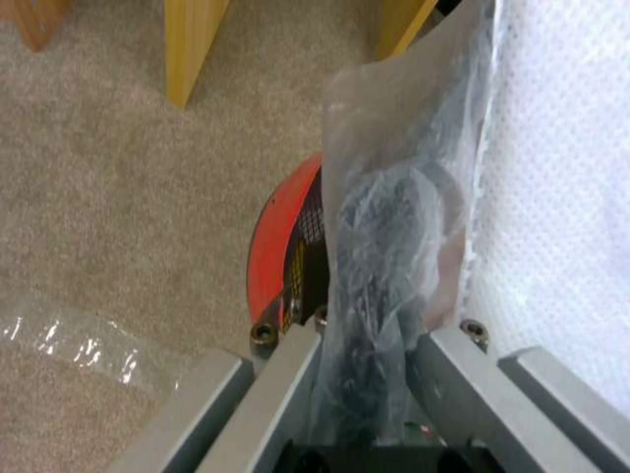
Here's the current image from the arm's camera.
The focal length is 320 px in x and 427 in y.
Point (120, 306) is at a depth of 344 mm.
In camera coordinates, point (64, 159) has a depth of 358 mm.
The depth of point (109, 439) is 313 mm.
